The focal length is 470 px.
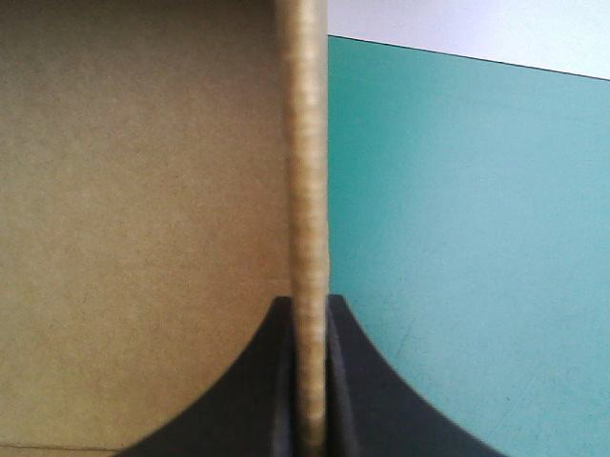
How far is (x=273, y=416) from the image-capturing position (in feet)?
0.226

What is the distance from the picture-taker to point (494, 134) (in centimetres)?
43.5

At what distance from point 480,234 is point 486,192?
4.1 cm

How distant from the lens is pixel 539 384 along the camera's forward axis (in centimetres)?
33.3

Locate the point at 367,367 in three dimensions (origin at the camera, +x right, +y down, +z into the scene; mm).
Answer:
(11, 29, 85)

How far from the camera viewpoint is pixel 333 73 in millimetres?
510

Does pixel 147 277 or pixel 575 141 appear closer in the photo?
pixel 147 277

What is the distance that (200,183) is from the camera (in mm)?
154

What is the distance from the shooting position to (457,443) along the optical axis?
63 millimetres

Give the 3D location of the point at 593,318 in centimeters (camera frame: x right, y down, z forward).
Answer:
(21.1, 8.2, 34.6)

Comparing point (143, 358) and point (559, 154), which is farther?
point (559, 154)

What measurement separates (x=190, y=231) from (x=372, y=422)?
103 millimetres

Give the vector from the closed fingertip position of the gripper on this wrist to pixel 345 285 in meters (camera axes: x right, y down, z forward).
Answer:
(0.033, 0.034, 0.270)

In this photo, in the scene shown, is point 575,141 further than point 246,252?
Yes

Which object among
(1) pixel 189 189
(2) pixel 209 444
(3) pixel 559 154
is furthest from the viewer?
(3) pixel 559 154

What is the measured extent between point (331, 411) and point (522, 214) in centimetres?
36.1

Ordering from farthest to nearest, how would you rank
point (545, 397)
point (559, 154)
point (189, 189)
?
1. point (559, 154)
2. point (545, 397)
3. point (189, 189)

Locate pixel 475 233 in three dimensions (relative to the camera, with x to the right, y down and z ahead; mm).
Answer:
(142, 23, 393)

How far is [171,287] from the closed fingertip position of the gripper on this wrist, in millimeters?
60

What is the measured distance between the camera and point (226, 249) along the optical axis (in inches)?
6.19

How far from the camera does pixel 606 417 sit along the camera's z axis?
1.035 feet

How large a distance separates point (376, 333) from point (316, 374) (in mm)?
295

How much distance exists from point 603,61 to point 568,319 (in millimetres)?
257

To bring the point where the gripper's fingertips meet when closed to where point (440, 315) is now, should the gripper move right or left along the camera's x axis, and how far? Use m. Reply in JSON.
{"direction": "right", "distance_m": 0.105}

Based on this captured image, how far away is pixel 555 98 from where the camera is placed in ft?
1.444

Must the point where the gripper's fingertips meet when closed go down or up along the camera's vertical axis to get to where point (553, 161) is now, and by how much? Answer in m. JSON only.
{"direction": "up", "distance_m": 0.071}

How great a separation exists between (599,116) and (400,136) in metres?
0.173
